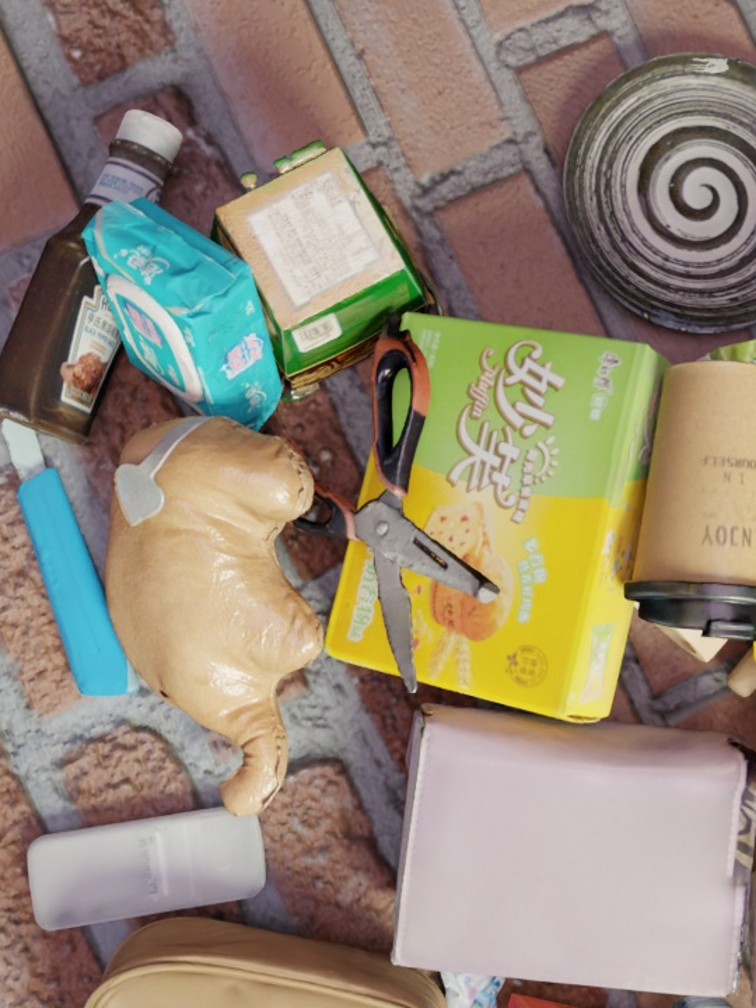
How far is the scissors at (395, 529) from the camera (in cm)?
71.6
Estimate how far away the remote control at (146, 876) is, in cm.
76.1
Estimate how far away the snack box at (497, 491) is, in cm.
73.4
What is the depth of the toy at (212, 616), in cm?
73.5
